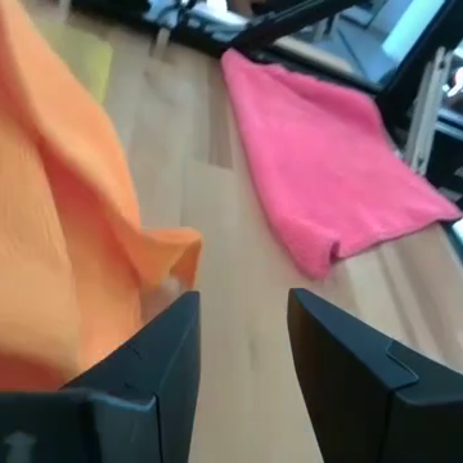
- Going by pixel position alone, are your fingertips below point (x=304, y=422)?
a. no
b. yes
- a
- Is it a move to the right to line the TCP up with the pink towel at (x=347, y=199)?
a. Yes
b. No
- a
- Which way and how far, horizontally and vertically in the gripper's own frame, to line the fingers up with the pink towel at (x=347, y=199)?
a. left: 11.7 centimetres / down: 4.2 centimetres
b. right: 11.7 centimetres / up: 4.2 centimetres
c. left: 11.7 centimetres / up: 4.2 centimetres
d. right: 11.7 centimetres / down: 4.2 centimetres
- d
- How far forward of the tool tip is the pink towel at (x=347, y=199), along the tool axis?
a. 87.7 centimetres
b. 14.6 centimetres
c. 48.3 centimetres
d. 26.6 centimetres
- d
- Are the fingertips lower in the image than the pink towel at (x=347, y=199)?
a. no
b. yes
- b
